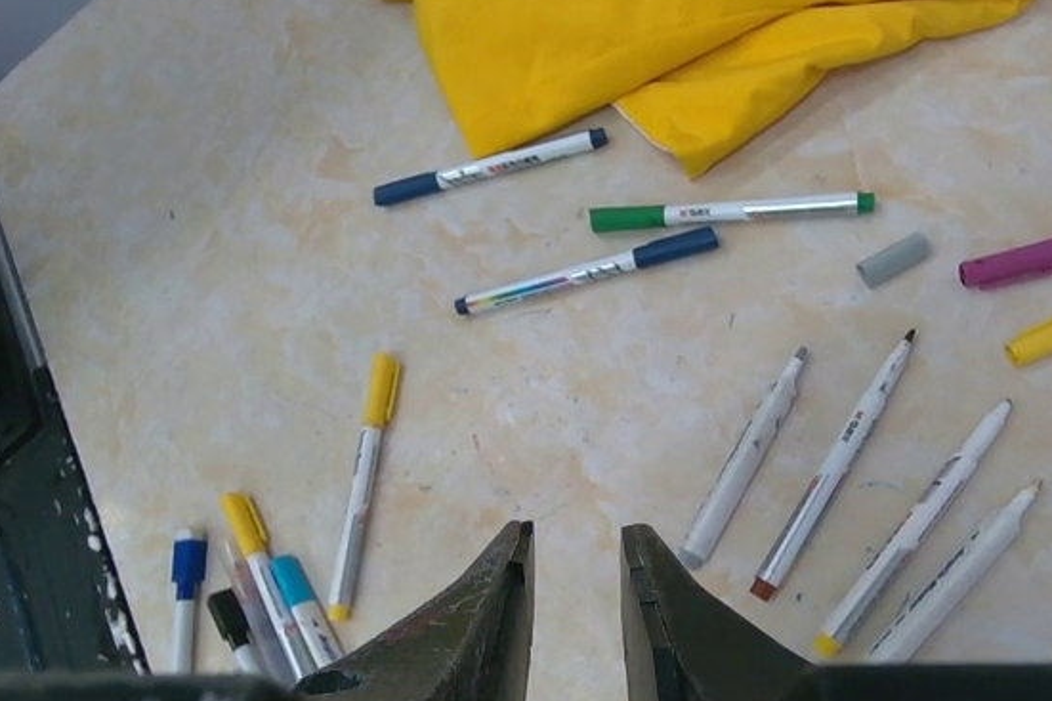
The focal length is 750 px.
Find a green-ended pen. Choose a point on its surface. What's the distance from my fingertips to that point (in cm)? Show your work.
Where the fingertips would meet: at (580, 537), depth ≈ 14.9 cm
Green-ended pen: at (856, 201), depth ≈ 34.7 cm
Ahead = object depth − fingertip depth = 34.7 − 14.9 = 19.8 cm
Right of the fingertips ≈ 12.3 cm
Down from the fingertips ≈ -12.9 cm
Distance = √(ahead² + right² + down²) = √(19.8² + 12.3² + (-12.9)²) = 26.6 cm
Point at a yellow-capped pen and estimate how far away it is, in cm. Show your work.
Position in the image: (384, 373)
Edges: (339, 620), (389, 356)
Size in pixels = √((389 − 339)² + (620 − 356)²) = 269 px
Actual size ≈ 14.0 cm
Depth = focal length × actual size / size in pixels = 750 × 14.0 / 269 = 39.0 cm
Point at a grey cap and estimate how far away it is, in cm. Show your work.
Position in the image: (907, 253)
Edges: (861, 278), (926, 242)
Size in pixels = √((926 − 861)² + (278 − 242)²) = 74 px
Actual size ≈ 3.3 cm
Depth = focal length × actual size / size in pixels = 750 × 3.3 / 74 = 33.4 cm
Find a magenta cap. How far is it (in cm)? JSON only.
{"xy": [1026, 262], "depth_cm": 31.5}
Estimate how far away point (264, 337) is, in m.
0.448
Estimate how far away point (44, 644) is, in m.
0.429
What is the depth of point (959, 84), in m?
0.357
